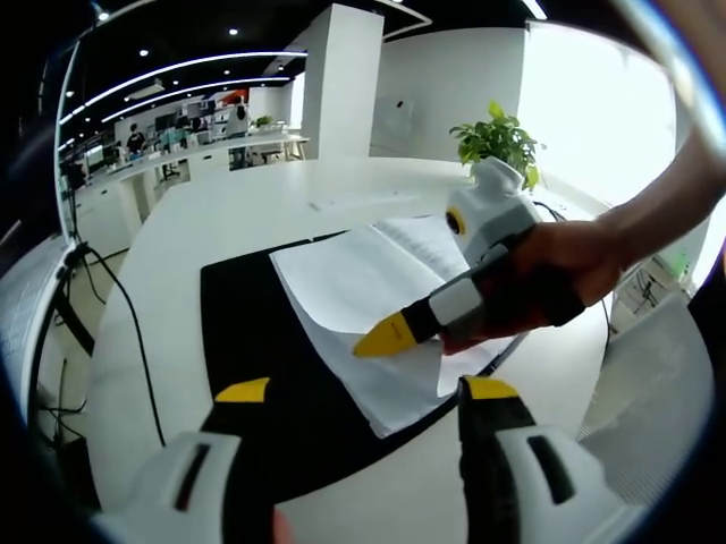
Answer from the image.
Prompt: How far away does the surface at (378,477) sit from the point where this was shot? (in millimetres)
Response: The surface at (378,477) has a depth from the camera of 126 mm.

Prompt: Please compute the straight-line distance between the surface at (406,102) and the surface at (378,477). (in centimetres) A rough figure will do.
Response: Straight-line distance, the surface at (406,102) to the surface at (378,477): 360 cm.

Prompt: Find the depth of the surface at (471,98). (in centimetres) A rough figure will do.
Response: The surface at (471,98) appears at a camera distance of 202 cm.

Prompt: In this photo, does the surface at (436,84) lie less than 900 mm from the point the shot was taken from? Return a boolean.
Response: False

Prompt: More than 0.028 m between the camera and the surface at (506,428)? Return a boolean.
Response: True

